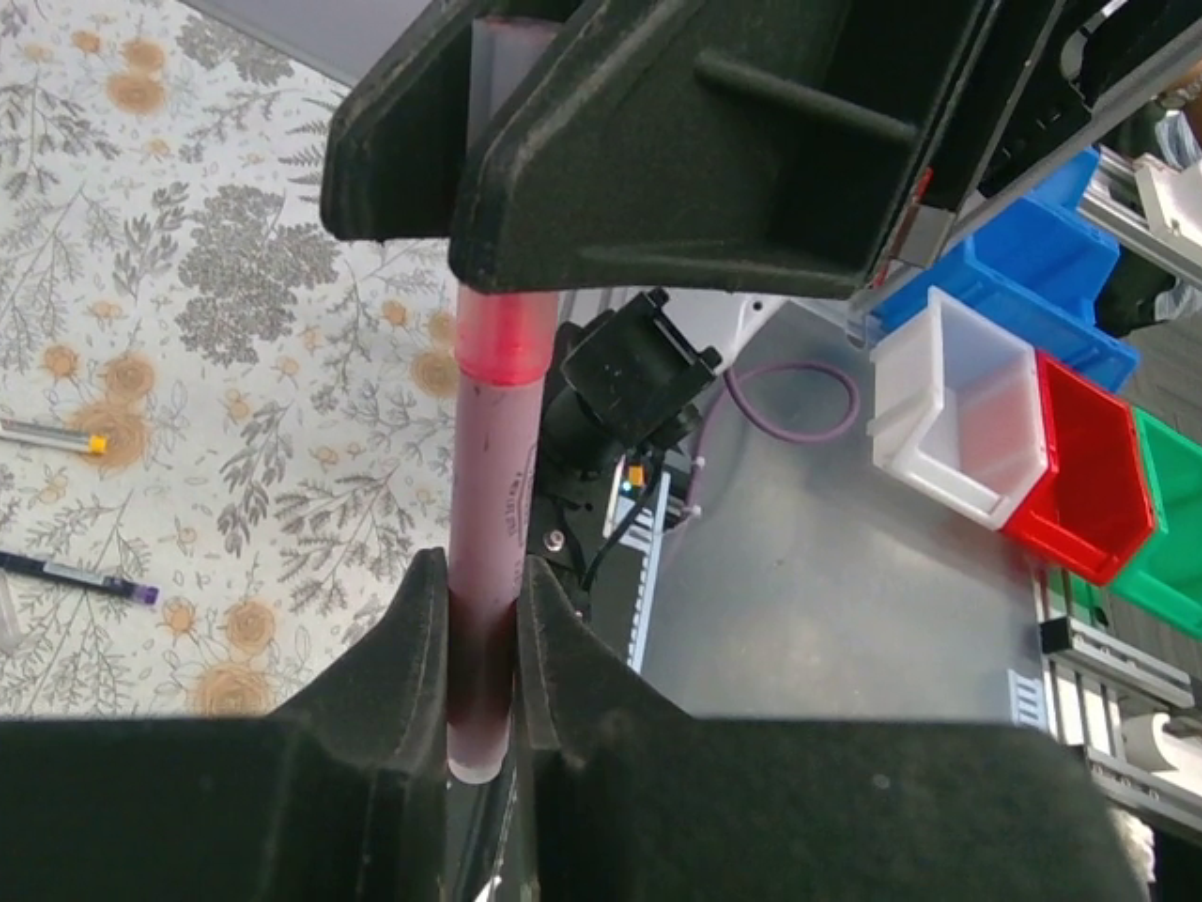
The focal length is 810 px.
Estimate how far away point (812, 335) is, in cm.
76.1
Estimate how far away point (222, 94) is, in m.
0.62
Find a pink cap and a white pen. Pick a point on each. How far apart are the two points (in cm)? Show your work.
Pink cap: at (506, 320), depth ≈ 9.6 cm
White pen: at (51, 436), depth ≈ 45.5 cm
Gap in the image plane ≈ 25.6 cm
Depth gap = 45.5 - 9.6 = 35.9 cm
Total distance = √(gap in the image plane² + depth gap²) = √(25.6² + 35.9²) = 44.1 cm
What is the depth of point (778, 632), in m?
0.60
